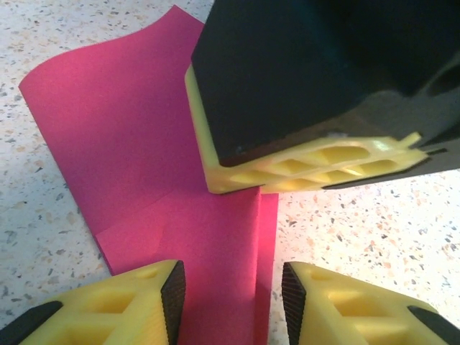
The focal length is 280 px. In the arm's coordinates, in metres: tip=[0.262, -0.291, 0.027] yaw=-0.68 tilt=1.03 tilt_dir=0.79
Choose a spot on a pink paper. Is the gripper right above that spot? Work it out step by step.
Pink paper: at (108, 102)
Spot straight below the gripper: (230, 279)
Error right in the picture ≈ -0.063 m
Error up in the picture ≈ 0.083 m
Picture right, in the arm's axes = (cos(yaw), sin(yaw)) = (cos(-0.68), sin(-0.68)) = (0.778, -0.629)
Picture up, in the arm's axes = (-sin(yaw), cos(yaw)) = (0.629, 0.778)
Move = error right × picture right + error up × picture up = -0.063 × (0.778, -0.629) + 0.083 × (0.629, 0.778) = (0.003, 0.104) m
Goal = tip + move = (0.262, -0.291) + (0.003, 0.104) = (0.265, -0.187) m
Distance to move = √(0.003² + 0.104²) = 0.104 m
Lined up (within 0.02 m)? 0.104 ≥ 0.02, so no
